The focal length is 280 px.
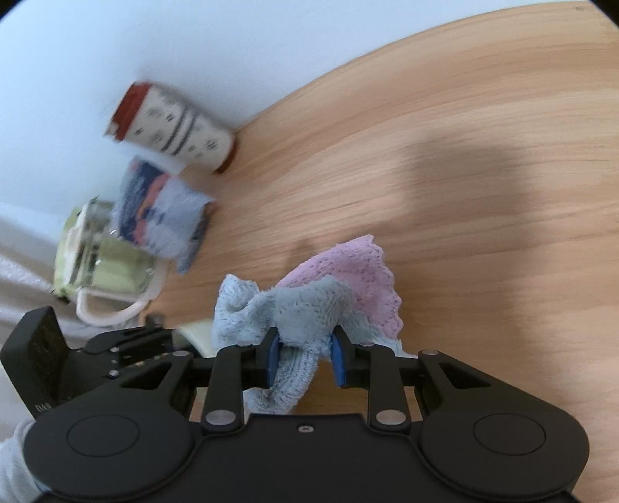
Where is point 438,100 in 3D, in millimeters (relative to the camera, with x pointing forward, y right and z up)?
(187, 107, 137)

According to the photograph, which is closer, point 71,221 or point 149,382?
point 149,382

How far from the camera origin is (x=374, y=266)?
0.131 meters

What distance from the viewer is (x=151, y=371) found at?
0.073m

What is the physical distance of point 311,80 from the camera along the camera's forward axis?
30.0cm

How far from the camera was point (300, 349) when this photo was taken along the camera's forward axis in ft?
0.396

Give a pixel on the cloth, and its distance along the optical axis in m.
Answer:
(306, 306), 0.119 m

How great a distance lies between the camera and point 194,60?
0.850 ft

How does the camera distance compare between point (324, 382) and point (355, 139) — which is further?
point (355, 139)

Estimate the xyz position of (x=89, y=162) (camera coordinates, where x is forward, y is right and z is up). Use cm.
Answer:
(44.1, -45.6, 22.2)

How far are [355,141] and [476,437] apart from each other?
0.805 feet

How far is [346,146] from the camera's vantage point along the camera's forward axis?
0.803 ft

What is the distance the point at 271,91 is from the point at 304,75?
53mm

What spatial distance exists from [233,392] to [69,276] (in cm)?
46.0

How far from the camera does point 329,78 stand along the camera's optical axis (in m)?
0.281

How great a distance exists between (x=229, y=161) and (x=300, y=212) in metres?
0.188

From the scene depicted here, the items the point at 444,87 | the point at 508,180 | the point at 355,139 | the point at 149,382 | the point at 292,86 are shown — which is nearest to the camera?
the point at 149,382

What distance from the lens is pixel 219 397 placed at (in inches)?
2.47
